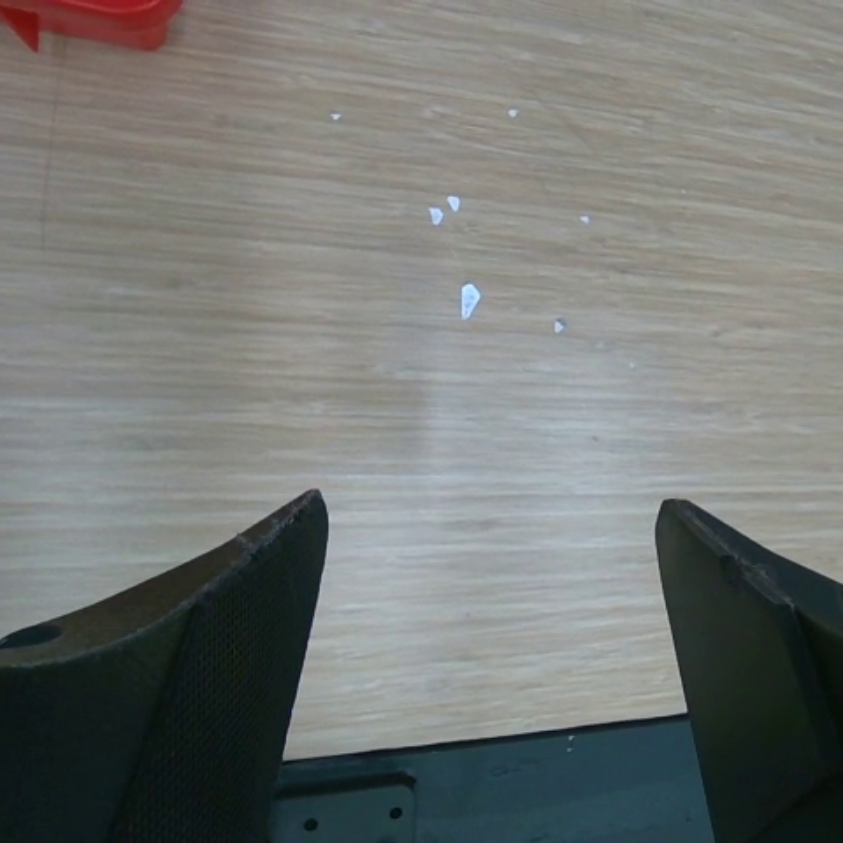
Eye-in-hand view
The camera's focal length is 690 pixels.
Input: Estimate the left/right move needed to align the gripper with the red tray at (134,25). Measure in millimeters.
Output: Around 113 mm to the left.
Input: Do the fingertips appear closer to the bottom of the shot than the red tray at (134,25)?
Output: Yes.
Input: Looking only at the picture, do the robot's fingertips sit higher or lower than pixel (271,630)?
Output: In the picture, the robot's fingertips appear higher than pixel (271,630).
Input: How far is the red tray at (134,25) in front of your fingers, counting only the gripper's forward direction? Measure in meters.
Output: Approx. 0.150 m.
